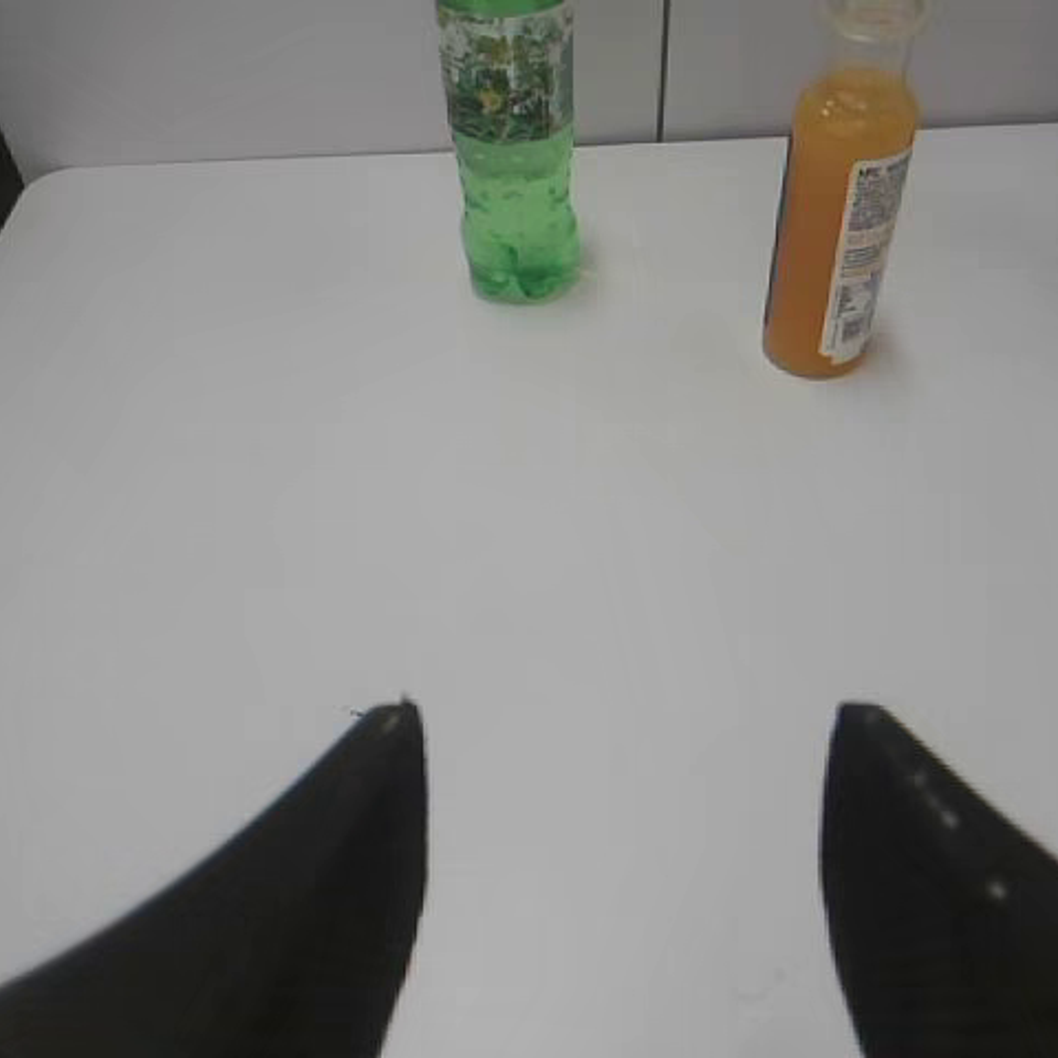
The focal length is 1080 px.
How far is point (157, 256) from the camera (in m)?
0.570
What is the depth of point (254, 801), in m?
0.363
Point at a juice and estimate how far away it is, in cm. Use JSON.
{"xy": [836, 232], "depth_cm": 45.9}
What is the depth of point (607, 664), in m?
0.402
